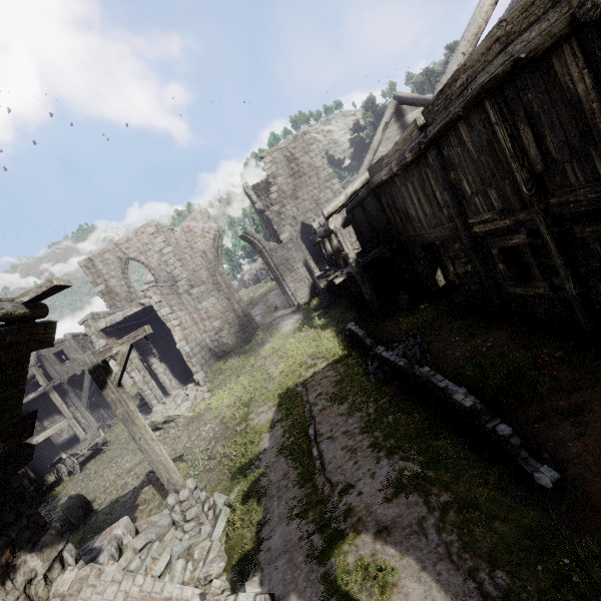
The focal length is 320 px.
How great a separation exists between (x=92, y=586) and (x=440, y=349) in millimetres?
8793

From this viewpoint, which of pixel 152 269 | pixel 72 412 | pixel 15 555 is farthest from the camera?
pixel 72 412

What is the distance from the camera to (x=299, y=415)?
9.51 metres

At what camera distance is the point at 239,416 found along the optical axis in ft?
39.4

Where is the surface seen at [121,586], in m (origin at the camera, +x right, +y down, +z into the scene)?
(-2.94, 4.70, 5.29)

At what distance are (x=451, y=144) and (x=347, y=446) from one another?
738 centimetres

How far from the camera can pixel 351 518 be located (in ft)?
17.8

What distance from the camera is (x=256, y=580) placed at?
5.22 metres

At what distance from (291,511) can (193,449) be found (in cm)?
670

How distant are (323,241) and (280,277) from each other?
749cm

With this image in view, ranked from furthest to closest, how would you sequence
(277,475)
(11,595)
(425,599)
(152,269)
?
1. (152,269)
2. (277,475)
3. (11,595)
4. (425,599)

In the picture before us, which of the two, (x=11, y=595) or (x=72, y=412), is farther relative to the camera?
(x=72, y=412)

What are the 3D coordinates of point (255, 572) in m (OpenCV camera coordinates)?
(-0.76, 4.65, 5.45)

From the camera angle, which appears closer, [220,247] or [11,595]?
[11,595]

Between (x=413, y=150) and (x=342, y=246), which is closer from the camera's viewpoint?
(x=413, y=150)

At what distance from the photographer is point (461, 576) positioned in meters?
3.77

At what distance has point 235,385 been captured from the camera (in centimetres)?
1533

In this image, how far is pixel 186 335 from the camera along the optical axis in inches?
782

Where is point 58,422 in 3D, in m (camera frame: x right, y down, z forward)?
(-18.17, 9.15, 24.45)

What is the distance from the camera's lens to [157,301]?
18.3 meters

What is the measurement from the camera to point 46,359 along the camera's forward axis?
80.9 ft

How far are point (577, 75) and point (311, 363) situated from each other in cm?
1079

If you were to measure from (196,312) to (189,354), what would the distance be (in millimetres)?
5514
